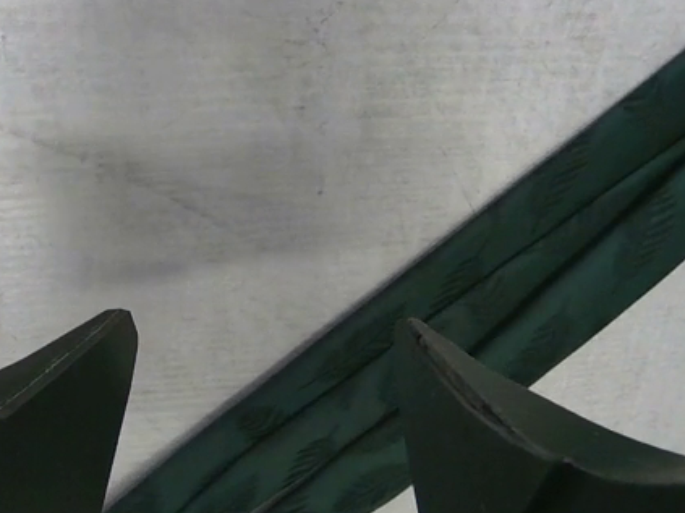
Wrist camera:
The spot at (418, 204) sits 20.6 centimetres from the camera.
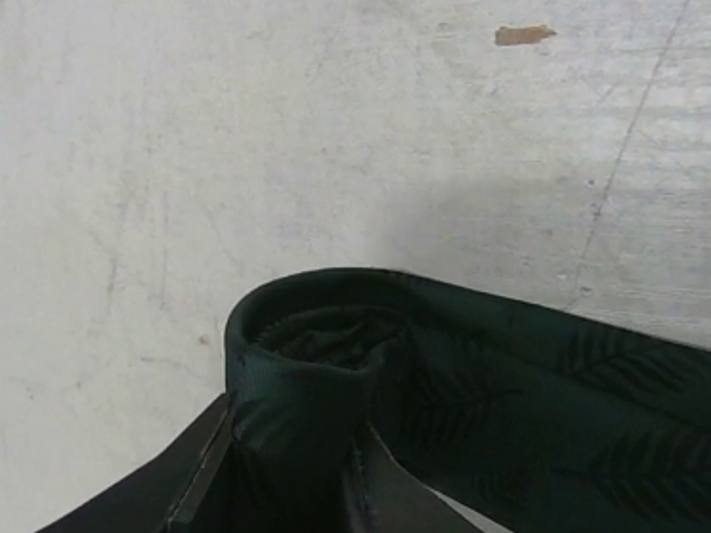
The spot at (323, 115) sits 18.7 centimetres from the camera.
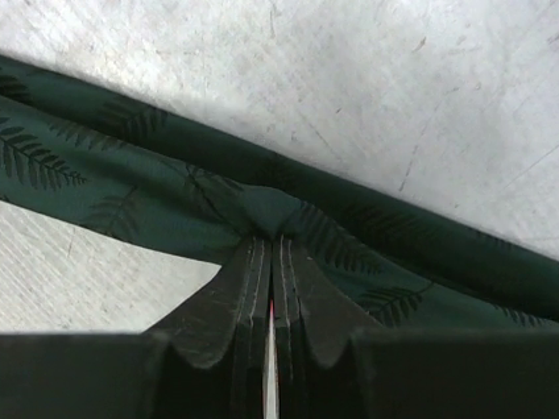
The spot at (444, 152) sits 17.2 centimetres from the camera.
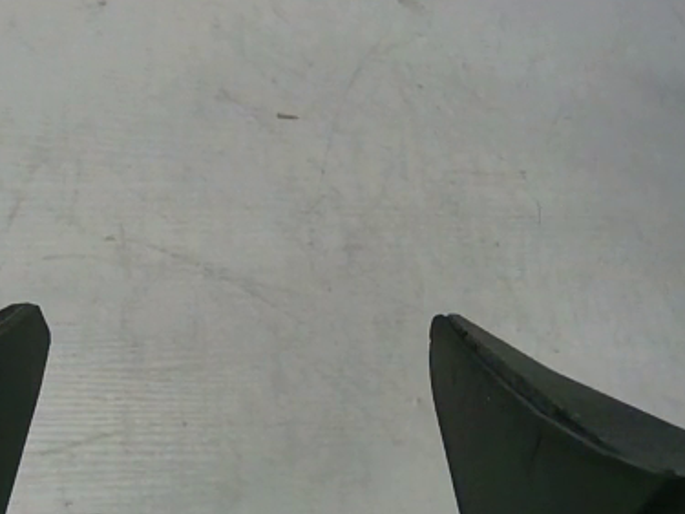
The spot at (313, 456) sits 33.8 centimetres from the camera.
